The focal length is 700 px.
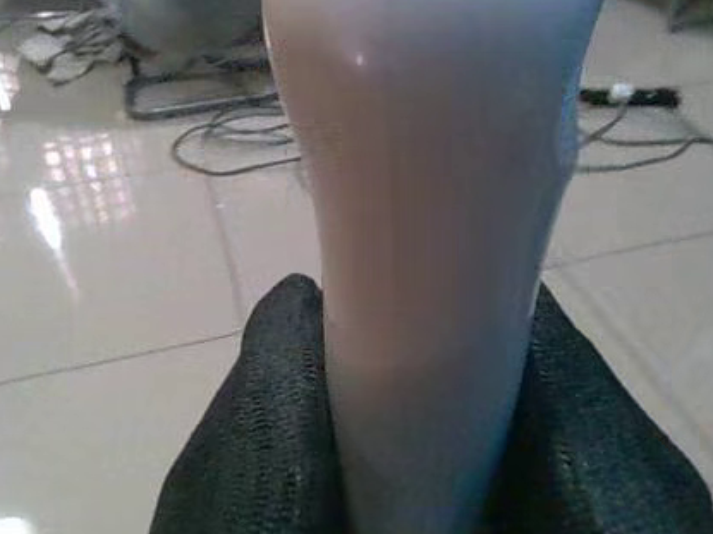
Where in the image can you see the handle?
(437, 193)

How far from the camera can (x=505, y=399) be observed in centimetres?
6.5

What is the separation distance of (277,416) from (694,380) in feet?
3.240

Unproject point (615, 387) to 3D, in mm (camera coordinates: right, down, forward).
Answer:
(30, 14, 81)

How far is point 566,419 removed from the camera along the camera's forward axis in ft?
0.215

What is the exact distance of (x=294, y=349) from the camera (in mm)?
69

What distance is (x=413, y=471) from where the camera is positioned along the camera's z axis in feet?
0.214

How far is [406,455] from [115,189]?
4.394ft

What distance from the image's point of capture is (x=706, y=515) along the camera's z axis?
60 millimetres

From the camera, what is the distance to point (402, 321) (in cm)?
5.9

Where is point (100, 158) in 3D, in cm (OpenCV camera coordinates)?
(-51.6, -21.7, 140.5)

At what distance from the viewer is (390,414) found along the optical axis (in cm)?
6.3

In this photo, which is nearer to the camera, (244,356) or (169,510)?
(169,510)

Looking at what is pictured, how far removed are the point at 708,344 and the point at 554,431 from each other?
103.2 cm

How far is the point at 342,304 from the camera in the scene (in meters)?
0.064

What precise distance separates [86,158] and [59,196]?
0.450 feet
